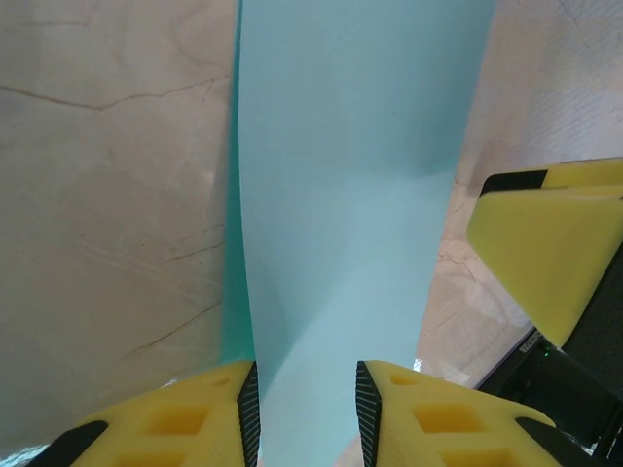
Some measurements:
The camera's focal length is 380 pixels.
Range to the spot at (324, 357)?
approximately 0.129 metres
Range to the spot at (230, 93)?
approximately 0.075 metres
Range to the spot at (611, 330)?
approximately 0.080 metres
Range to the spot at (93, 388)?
approximately 0.077 metres
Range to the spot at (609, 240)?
approximately 0.077 metres
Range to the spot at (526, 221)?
approximately 0.093 metres
